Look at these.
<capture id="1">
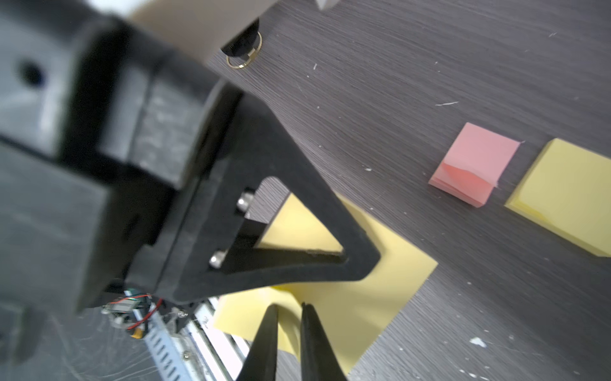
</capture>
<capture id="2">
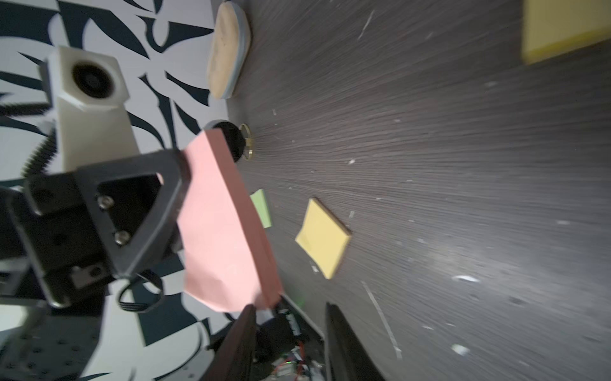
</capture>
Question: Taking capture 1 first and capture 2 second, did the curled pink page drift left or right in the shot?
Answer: left

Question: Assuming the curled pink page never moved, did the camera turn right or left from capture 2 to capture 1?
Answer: left

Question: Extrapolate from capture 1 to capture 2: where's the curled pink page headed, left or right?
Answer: left

